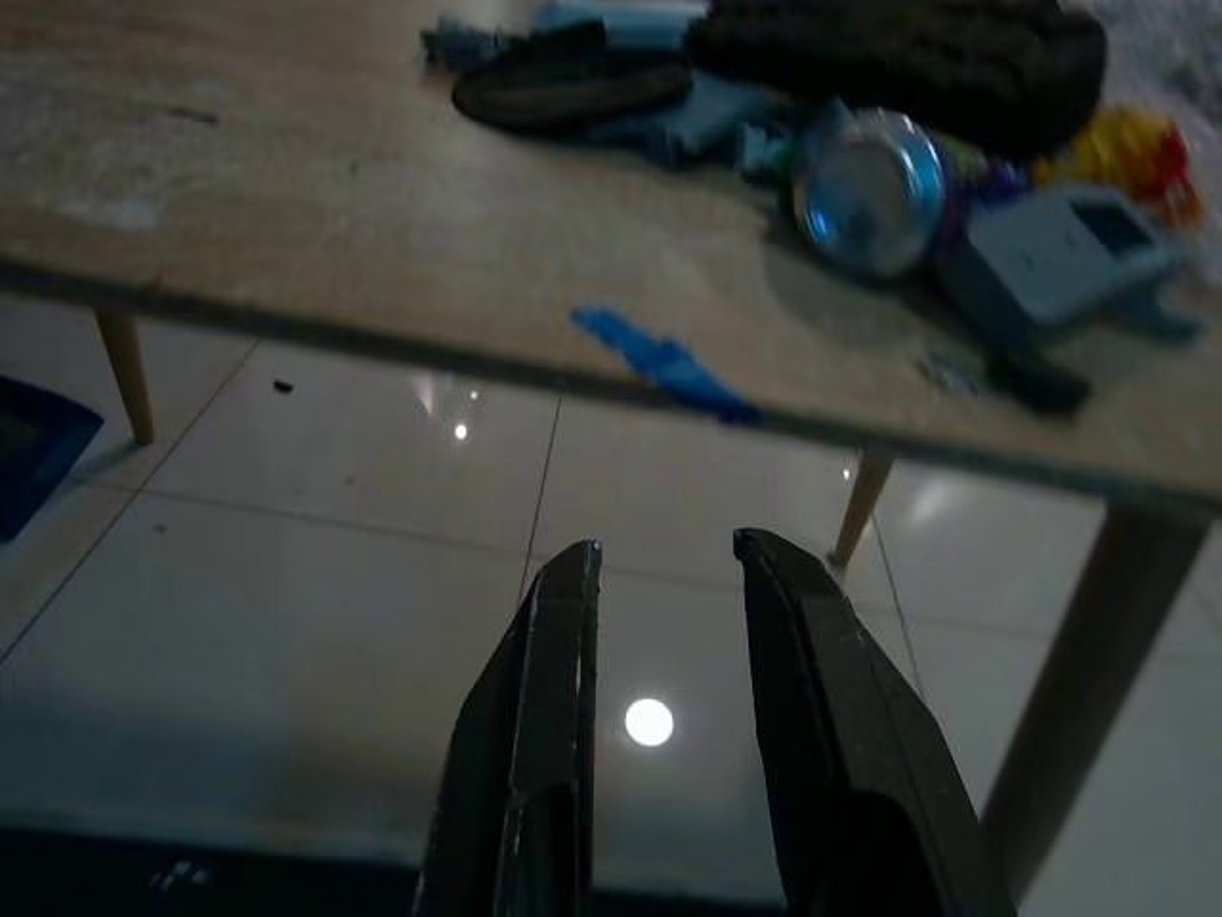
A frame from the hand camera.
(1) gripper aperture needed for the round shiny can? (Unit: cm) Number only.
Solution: 7.0
